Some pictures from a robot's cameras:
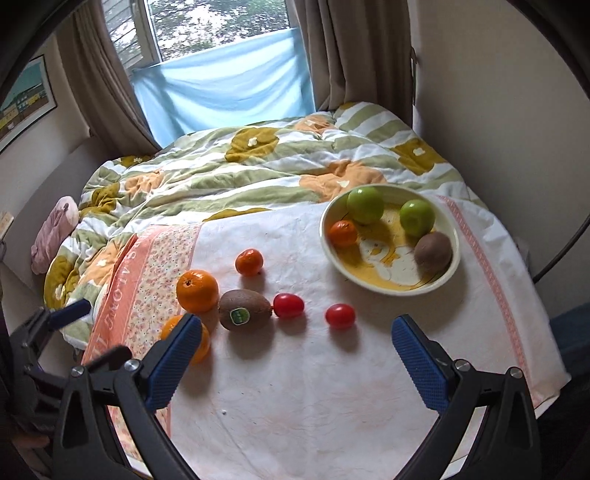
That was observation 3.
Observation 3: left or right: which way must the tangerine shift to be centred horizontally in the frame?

Right

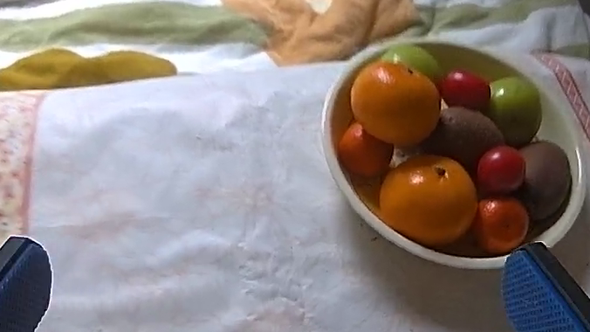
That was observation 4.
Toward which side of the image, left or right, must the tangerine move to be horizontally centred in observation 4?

Left

